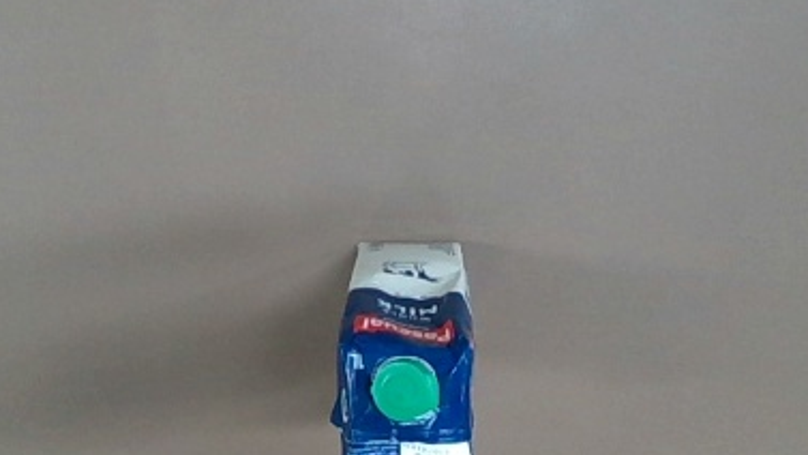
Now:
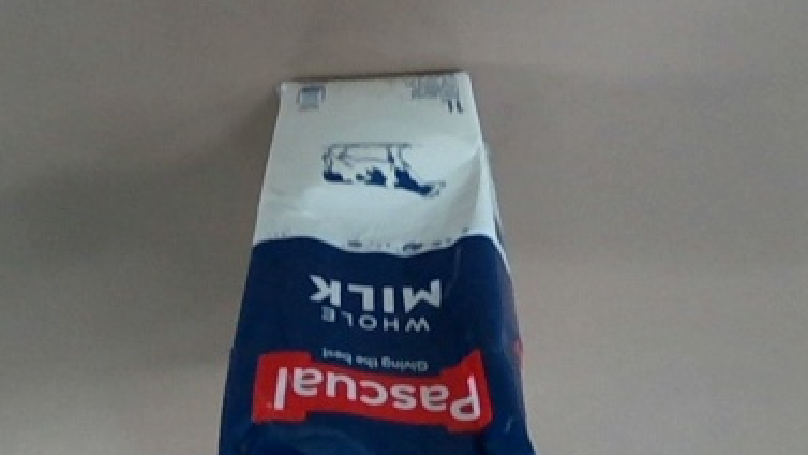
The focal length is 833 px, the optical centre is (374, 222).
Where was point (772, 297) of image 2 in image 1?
[645, 402]
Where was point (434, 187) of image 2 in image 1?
[436, 279]
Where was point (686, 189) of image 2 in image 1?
[585, 323]
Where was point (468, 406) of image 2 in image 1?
[445, 337]
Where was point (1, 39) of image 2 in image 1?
[215, 206]
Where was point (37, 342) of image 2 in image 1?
[187, 395]
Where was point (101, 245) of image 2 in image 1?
[241, 331]
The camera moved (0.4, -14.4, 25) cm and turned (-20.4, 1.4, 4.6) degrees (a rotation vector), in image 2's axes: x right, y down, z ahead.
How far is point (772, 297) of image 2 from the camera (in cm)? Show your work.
In image 1: (645, 402)
Lens distortion: small
Without the rotation = (645, 402) rotated by (20.4, -1.4, -4.6) degrees = (622, 81)
Shift in y = 81 − 297 = -216 px
Pixels from centre = 81 − 222 = -141 px
Depth = (focal length × move down − pixels from centre × move ahead) / shift = (833 × (-14.4) − (-141) × 25) / (-216) = (-11995.2 − (-3525)) / (-216) = -8470.2 / (-216) = 39.2 cm
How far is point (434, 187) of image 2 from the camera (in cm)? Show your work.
In image 1: (436, 279)
Lens distortion: small
Without the rotation = (436, 279) rotated by (20.4, -1.4, -4.6) degrees = (410, -29)
Shift in y = -29 − 187 = -216 px
Pixels from centre = -29 − 222 = -251 px
Depth = (focal length × move down − pixels from centre × move ahead) / shift = (833 × (-14.4) − (-251) × 25) / (-216) = (-11995.2 − (-6275)) / (-216) = -5720.2 / (-216) = 26.5 cm
